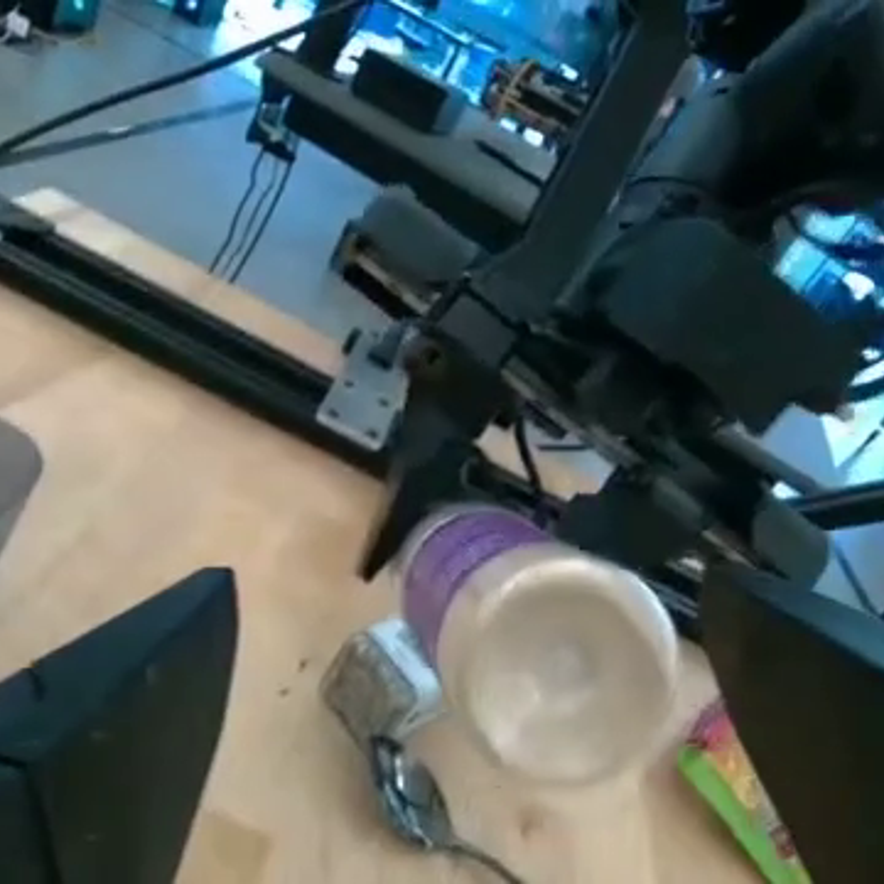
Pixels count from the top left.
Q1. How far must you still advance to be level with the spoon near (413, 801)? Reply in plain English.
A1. To be level with the spoon near (413, 801), the gripper must still advance 173 mm.

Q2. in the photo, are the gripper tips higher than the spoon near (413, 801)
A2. Yes.

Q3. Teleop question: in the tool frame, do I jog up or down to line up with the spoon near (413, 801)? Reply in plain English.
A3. For pointing at the spoon near (413, 801), the required vertical shift in the tool frame is down.

